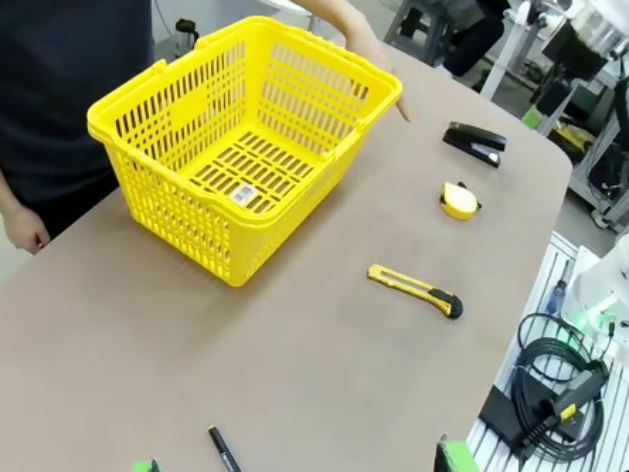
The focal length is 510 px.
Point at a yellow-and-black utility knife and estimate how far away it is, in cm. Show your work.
Pixel: (444, 301)
Opposite edges: (372, 266), (462, 311)
Span in pixels = √((462 - 372)² + (311 - 266)²) = 101 px
True span ≈ 14.3 cm
Distance = focal length × true span / span in pixels = 510 × 14.3 / 101 = 72.2 cm
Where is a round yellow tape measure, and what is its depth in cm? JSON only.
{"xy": [459, 203], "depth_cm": 78.4}
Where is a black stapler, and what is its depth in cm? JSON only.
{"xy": [478, 142], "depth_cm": 85.5}
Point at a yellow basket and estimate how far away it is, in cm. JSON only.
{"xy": [230, 139], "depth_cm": 79.1}
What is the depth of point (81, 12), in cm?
59.6
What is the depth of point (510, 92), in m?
2.622
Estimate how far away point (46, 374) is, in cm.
57.2
